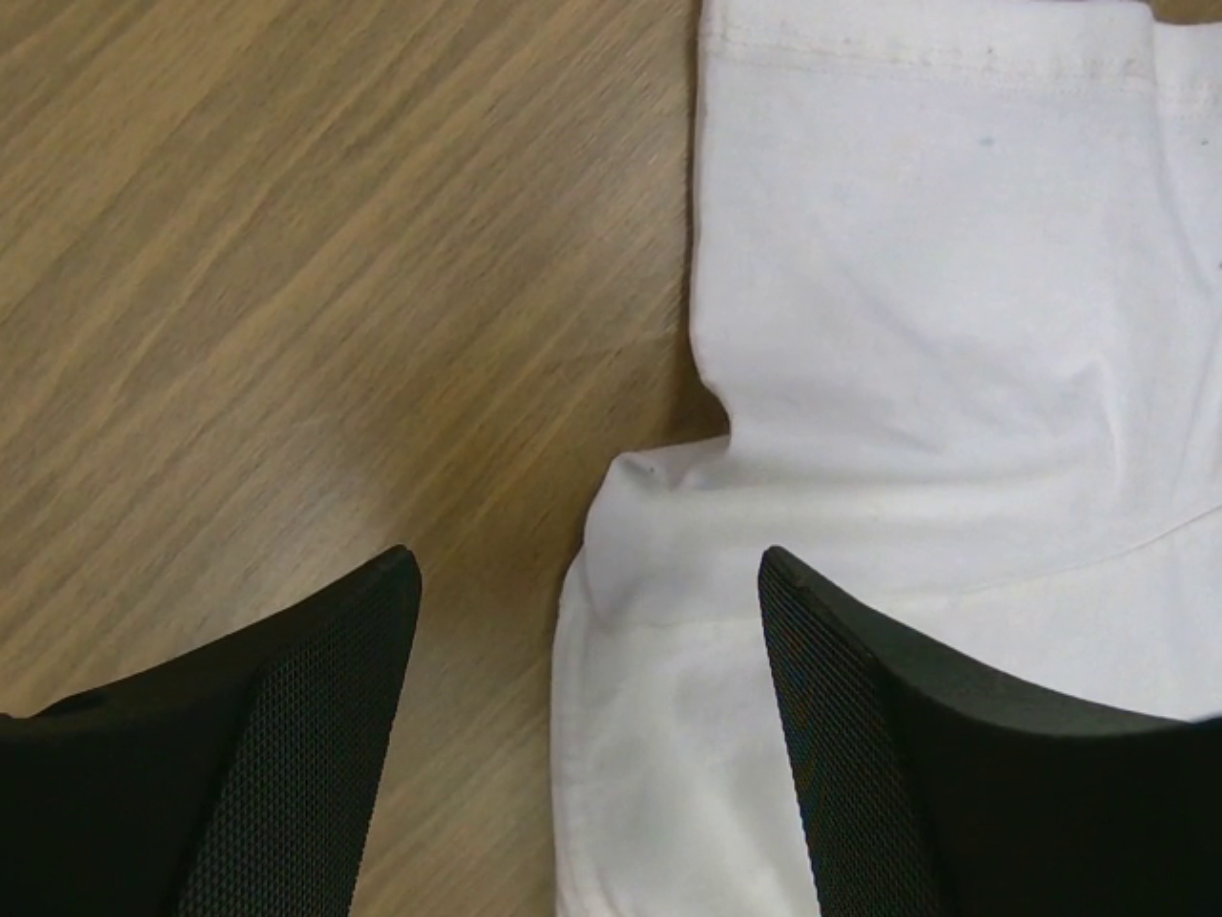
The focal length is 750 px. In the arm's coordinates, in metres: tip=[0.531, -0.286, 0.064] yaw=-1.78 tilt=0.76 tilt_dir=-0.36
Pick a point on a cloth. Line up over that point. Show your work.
Cloth: pixel (957, 297)
Where the gripper would land: (569, 524)
Gap right in the picture ≈ 0.099 m
Gap up in the picture ≈ 0.057 m
Picture right, in the arm's axes = (cos(yaw), sin(yaw)) = (cos(-1.78), sin(-1.78)) = (-0.208, -0.978)
Picture up, in the arm's axes = (-sin(yaw), cos(yaw)) = (0.978, -0.208)
Move = gap right × picture right + gap up × picture up = 0.099 × (-0.208, -0.978) + 0.057 × (0.978, -0.208) = (0.035, -0.109) m
New position = tip + move = (0.531, -0.286) + (0.035, -0.109) = (0.566, -0.395) m
Distance to move = √(0.035² + (-0.109)²) = 0.114 m
Lined up before moving (within 0.02 m)? 0.114 ≥ 0.02, so no
